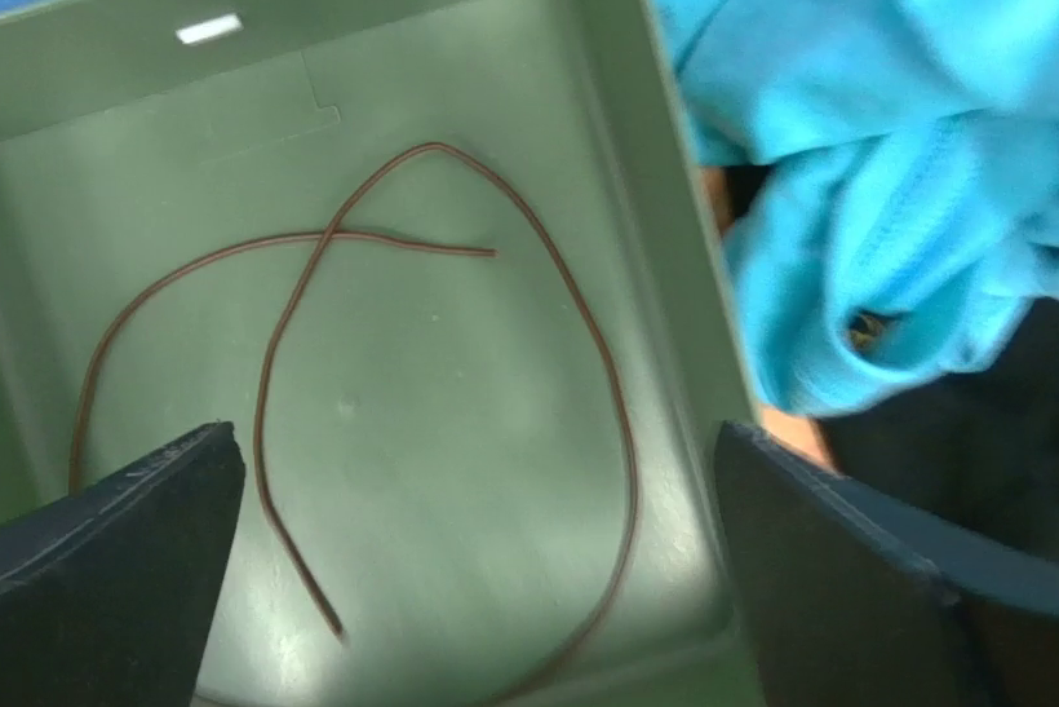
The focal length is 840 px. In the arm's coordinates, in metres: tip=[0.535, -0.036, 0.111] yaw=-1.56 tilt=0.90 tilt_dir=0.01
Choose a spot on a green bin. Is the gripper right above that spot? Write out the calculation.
Green bin: pixel (36, 153)
Spot straight below the gripper: (478, 417)
Error right in the image ~ -0.120 m
Error up in the image ~ 0.073 m
Image right, in the arm's axes = (cos(yaw), sin(yaw)) = (cos(-1.56), sin(-1.56)) = (0.011, -1.000)
Image up, in the arm's axes = (-sin(yaw), cos(yaw)) = (1.000, 0.011)
Move = error right * image right + error up * image up = -0.120 * (0.011, -1.000) + 0.073 * (1.000, 0.011) = (0.072, 0.121) m
New position = tip + move = (0.535, -0.036) + (0.072, 0.121) = (0.607, 0.085) m
Length of the move = sqrt(0.072**2 + 0.121**2) = 0.141 m
Lined up (within 0.02 m)? 0.141 >= 0.02, so no
